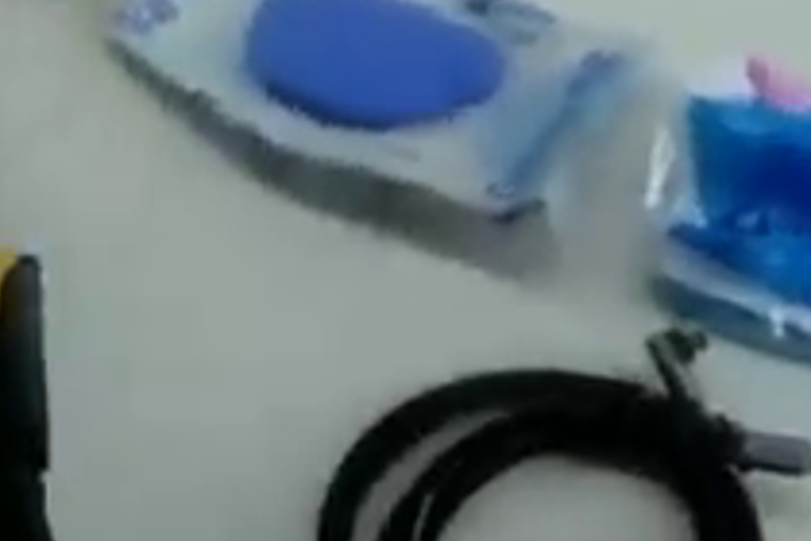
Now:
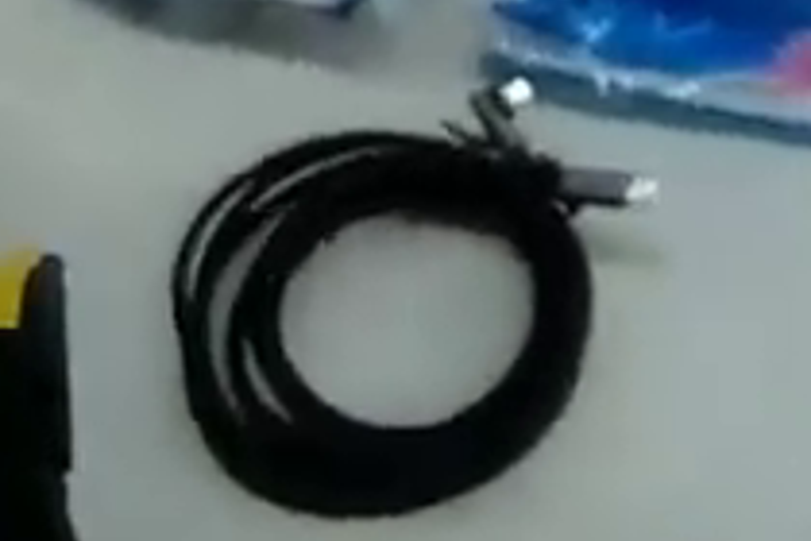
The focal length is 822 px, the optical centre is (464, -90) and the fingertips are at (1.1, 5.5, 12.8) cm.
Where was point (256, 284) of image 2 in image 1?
[409, 529]
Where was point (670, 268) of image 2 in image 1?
out of view
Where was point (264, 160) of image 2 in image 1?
[424, 396]
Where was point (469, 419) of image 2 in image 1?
out of view
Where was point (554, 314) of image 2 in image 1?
out of view
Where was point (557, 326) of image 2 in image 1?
out of view
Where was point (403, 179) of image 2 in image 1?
[567, 423]
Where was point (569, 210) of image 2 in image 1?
[742, 471]
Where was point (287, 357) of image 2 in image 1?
out of view
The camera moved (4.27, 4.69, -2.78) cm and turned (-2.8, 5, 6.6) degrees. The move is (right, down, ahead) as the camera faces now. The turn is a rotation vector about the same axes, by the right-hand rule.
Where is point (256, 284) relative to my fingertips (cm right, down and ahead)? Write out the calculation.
Match in image 1: (409, 529)
Lens distortion: too large to triangulate
Depth ≈ 19.1 cm
Right of the camera ≈ -5.3 cm
Down from the camera ≈ 9.6 cm
Offset = (right, down, depth) - fingertips = (-5.3, 9.6, 19.1) - (1.1, 5.5, 12.8) = (-6.4, 4.1, 6.3) cm
Between the fingers? no
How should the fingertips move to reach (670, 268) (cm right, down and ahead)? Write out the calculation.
Match in image 1: out of view, so can't triangulate
Depth ≈ 19.7 cm
Right of the camera ≈ 5.4 cm
Down from the camera ≈ 9.4 cm
Offset = (right, down, depth) - fingertips = (5.4, 9.4, 19.7) - (1.1, 5.5, 12.8) = (4.3, 3.9, 6.9) cm
Between the fingers? no
